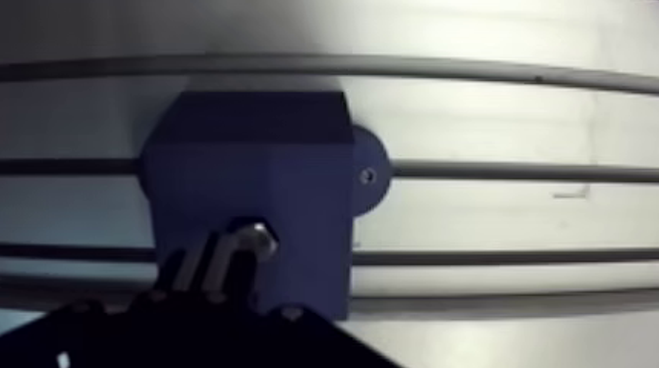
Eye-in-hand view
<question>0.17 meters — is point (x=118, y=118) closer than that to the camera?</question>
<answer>No</answer>
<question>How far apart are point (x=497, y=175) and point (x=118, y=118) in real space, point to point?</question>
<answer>0.187 meters</answer>
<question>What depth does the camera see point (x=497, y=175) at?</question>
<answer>0.288 meters</answer>
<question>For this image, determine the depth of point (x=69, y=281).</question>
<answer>0.299 meters</answer>
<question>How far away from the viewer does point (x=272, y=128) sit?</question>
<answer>0.215 meters</answer>
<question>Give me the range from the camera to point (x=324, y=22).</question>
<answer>0.250 meters</answer>
